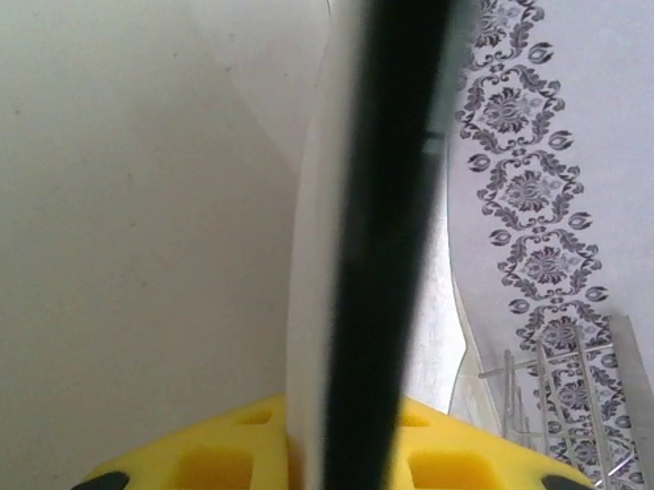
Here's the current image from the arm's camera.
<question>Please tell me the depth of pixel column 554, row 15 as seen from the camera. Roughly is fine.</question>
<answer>around 0.31m</answer>
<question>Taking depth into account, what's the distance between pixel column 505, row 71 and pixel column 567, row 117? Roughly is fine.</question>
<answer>around 0.05m</answer>
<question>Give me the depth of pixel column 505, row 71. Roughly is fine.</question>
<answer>around 0.34m</answer>
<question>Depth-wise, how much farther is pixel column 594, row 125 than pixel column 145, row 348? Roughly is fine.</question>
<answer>around 0.21m</answer>
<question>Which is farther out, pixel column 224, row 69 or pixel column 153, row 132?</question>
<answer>pixel column 224, row 69</answer>
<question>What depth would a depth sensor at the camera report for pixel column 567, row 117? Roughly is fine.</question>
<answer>around 0.34m</answer>
